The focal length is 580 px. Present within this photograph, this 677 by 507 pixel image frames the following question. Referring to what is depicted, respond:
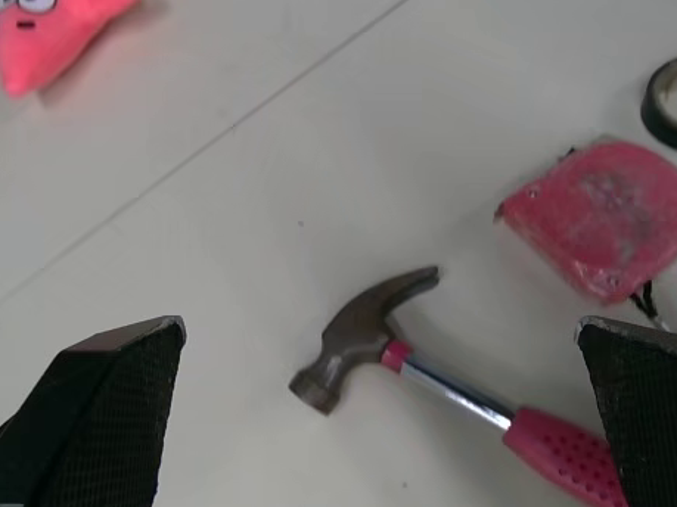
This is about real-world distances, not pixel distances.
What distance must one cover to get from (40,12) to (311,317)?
0.822 ft

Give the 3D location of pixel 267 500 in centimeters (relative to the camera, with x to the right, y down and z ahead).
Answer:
(-2.8, 9.8, 22.0)

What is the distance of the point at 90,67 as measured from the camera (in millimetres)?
375

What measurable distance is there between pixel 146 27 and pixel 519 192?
27.2 centimetres

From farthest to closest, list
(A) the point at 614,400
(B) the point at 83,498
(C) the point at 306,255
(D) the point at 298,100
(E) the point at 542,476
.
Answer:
1. (D) the point at 298,100
2. (C) the point at 306,255
3. (E) the point at 542,476
4. (A) the point at 614,400
5. (B) the point at 83,498

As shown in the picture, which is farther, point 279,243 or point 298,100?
point 298,100

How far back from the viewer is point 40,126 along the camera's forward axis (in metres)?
0.365

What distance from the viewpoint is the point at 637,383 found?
8.3 cm

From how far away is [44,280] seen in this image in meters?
0.314

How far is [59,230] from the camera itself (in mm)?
326

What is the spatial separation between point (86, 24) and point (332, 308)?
0.779ft

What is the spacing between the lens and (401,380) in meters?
0.225

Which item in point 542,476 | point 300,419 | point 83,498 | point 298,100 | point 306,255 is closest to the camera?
point 83,498

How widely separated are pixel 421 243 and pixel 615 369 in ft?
0.547

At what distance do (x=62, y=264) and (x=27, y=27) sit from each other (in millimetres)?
144

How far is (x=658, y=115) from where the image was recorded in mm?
246

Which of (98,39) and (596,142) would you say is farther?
(98,39)

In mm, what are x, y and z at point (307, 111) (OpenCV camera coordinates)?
(-17, -77, 316)

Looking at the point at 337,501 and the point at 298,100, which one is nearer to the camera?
the point at 337,501

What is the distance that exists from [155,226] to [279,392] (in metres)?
0.124

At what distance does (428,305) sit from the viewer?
240mm

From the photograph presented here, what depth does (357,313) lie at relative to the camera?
0.768 ft

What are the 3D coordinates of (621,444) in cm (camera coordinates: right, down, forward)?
(4.4, 3.0, 8.7)
